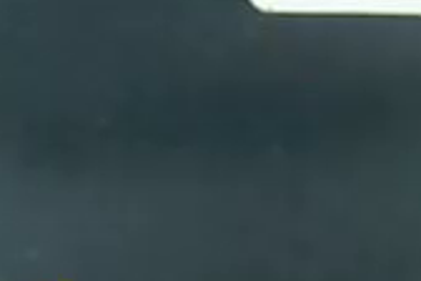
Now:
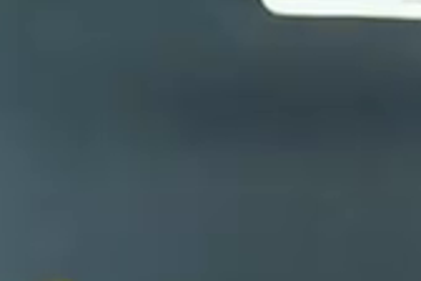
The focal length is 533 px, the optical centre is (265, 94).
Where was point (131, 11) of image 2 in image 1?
[120, 12]
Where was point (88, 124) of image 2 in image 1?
[79, 124]
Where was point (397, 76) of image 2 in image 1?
[377, 69]
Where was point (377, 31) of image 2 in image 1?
[357, 27]
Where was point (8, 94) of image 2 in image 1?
out of view
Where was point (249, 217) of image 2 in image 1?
[240, 209]
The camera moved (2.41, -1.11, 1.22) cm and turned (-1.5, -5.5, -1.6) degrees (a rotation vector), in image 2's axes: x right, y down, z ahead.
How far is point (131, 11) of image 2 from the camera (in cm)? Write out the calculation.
Same point in image 1: (120, 12)
Lens distortion: too large to triangulate
Depth ≈ 32.4 cm
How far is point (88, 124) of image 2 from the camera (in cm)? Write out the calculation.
Same point in image 1: (79, 124)
Lens distortion: too large to triangulate
Depth ≈ 32.9 cm
